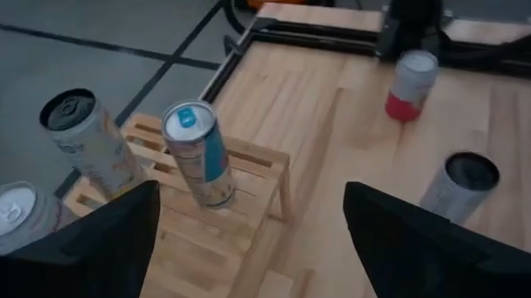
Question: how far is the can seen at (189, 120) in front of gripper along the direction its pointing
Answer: 18.8cm

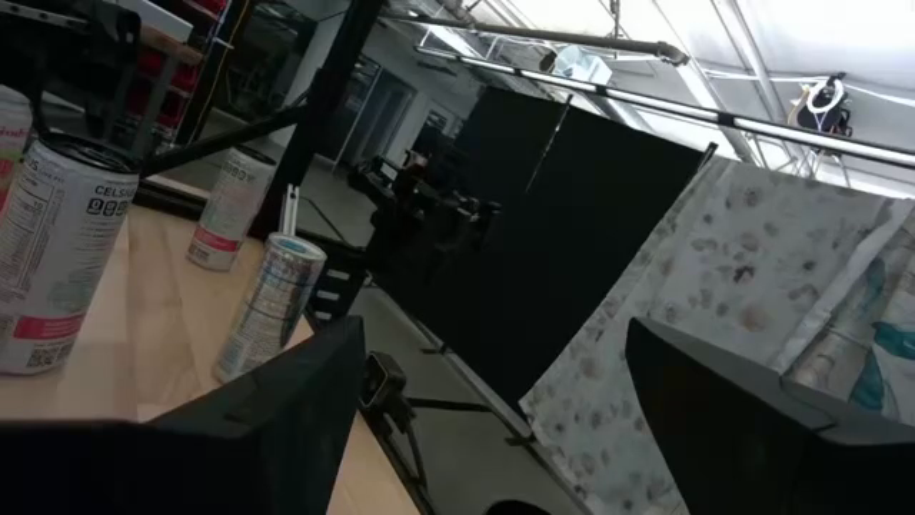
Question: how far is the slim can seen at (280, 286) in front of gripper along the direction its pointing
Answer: 26.3cm

